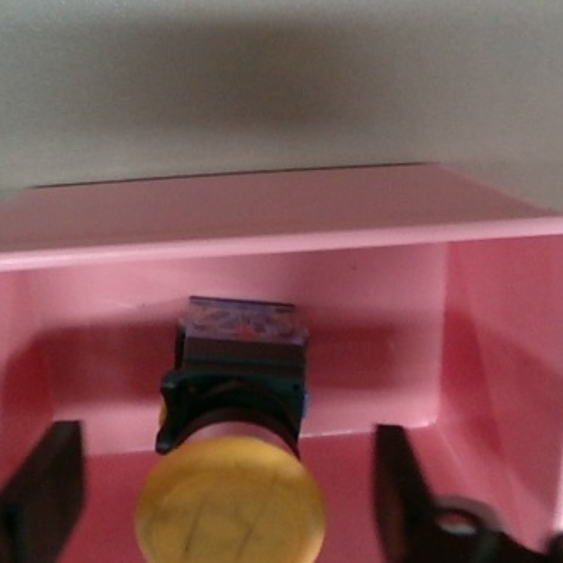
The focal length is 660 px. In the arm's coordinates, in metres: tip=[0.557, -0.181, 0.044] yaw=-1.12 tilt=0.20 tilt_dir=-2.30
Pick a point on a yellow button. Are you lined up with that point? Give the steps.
Yellow button: pixel (228, 509)
Going straight down, the gripper lands at: (233, 453)
Offset right in the image ≈ -0.001 m
Offset up in the image ≈ 0.013 m (measured in the arm's xy plane; from this camera angle, the point appears below the landing spot)
Image right, in the arm's axes = (cos(yaw), sin(yaw)) = (cos(-1.12), sin(-1.12)) = (0.436, -0.900)
Image up, in the arm's axes = (-sin(yaw), cos(yaw)) = (0.900, 0.436)
Move = offset right * image right + offset up * image up = -0.001 * (0.436, -0.900) + 0.013 * (0.900, 0.436) = (0.011, 0.007) m
New position = tip + move = (0.557, -0.181) + (0.011, 0.007) = (0.568, -0.174) m
Length of the move = sqrt(0.011^2 + 0.007^2) = 0.013 m
Lined up (within 0.02 m)? 0.013 < 0.02, so yes
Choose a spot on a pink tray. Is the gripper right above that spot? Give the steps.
Pink tray: pixel (444, 295)
Going straight down, the gripper lands at: (233, 453)
Offset right in the image ≈ 0.069 m
Offset up in the image ≈ 0.019 m
Image right, in the arm's axes = (cos(yaw), sin(yaw)) = (cos(-1.12), sin(-1.12)) = (0.436, -0.900)
Image up, in the arm's axes = (-sin(yaw), cos(yaw)) = (0.900, 0.436)
Move = offset right * image right + offset up * image up = 0.069 * (0.436, -0.900) + 0.019 * (0.900, 0.436) = (0.047, -0.054) m
New position = tip + move = (0.557, -0.181) + (0.047, -0.054) = (0.604, -0.235) m
Length of the move = sqrt(0.047^2 + (-0.054)^2) = 0.072 m
Lined up (within 0.02 m)? 0.072 >= 0.02, so no
